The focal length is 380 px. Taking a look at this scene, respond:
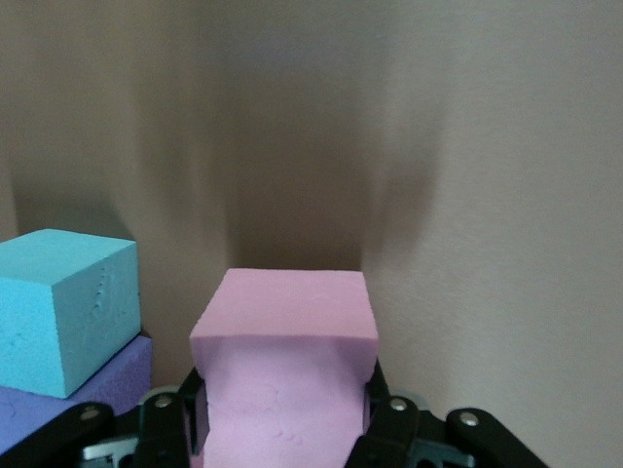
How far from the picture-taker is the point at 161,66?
18.1cm

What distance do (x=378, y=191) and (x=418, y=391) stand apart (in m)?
0.114

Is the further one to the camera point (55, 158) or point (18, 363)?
point (55, 158)

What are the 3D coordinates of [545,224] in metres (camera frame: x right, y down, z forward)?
(0.107, -0.006, 0.173)

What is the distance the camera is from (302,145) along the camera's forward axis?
181mm

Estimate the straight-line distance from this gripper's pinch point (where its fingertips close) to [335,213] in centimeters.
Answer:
8.1

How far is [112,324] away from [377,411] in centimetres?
15.4

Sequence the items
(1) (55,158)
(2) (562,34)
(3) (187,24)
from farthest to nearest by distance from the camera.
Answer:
1. (1) (55,158)
2. (3) (187,24)
3. (2) (562,34)

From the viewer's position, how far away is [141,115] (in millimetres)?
190

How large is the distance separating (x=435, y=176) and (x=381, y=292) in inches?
2.51

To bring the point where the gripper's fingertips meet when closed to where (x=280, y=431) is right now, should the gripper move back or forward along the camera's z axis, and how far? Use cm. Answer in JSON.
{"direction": "back", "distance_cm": 3.5}

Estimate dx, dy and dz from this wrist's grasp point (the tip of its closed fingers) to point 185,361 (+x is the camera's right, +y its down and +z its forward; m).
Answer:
(-0.068, 0.013, 0.065)

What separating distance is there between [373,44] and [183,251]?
14.1 cm

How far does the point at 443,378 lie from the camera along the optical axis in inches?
8.03

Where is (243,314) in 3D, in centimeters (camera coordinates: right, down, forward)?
(-2.5, 2.7, 13.3)

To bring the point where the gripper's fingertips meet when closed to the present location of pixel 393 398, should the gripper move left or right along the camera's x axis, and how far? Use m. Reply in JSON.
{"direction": "right", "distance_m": 0.035}

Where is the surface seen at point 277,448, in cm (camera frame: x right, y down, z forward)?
(-1.3, 7.4, 13.1)

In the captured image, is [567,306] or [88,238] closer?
[567,306]

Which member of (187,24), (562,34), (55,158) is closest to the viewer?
(562,34)

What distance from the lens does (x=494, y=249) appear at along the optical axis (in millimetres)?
180

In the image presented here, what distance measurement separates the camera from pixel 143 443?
90mm

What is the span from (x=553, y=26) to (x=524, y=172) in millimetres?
58

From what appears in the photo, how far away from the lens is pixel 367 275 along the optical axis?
0.638 feet

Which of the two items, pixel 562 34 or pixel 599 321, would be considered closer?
pixel 562 34

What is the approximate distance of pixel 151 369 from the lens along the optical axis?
23.5 centimetres

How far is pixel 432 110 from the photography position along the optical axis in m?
0.168

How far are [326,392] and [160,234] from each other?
13.2cm
